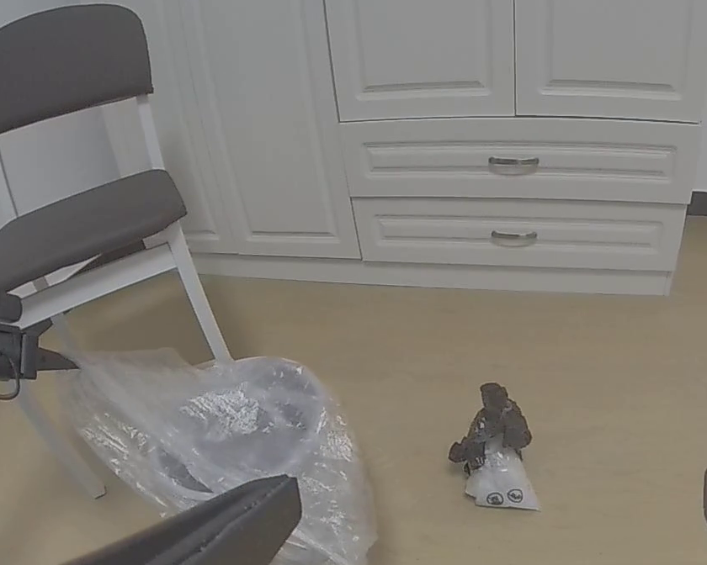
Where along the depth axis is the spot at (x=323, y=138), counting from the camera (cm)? 102.1 centimetres
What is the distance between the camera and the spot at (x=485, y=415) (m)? 0.599 metres
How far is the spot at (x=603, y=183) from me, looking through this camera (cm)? 80.2 centimetres
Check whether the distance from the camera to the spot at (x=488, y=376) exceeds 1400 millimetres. No
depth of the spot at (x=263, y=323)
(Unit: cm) 115.4 centimetres
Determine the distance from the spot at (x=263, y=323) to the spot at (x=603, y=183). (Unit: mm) 886 millimetres
